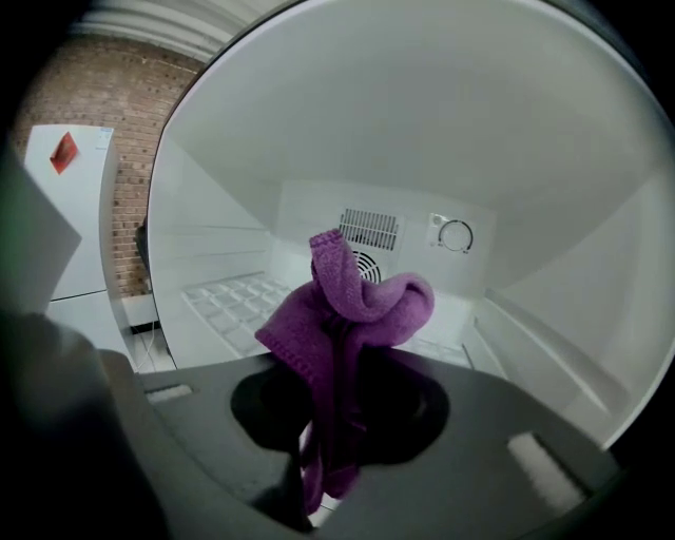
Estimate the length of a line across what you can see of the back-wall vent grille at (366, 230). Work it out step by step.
True size ~ 4.8 cm
Endpoints: (364, 245), (371, 211)
Size in the image = sqrt((371 - 364)**2 + (245 - 211)**2) = 35 px
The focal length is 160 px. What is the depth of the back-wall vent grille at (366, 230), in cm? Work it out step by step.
Distance = focal length * true size / size in the image = 160 * 4.8 / 35 = 21.9 cm
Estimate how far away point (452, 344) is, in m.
0.18
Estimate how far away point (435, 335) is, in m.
0.19
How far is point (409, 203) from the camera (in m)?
0.19
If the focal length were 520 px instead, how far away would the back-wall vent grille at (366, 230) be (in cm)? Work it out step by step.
Distance = focal length * true size / size in the image = 520 * 4.8 / 35 = 71.3 cm
